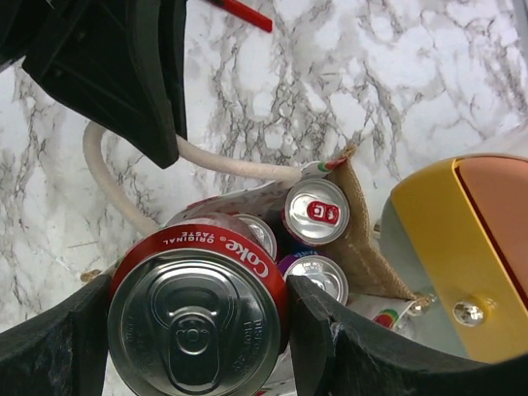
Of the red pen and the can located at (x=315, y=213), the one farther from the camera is the red pen.
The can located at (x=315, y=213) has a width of 51 mm.
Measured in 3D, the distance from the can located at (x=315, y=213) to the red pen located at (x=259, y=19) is 292 mm.
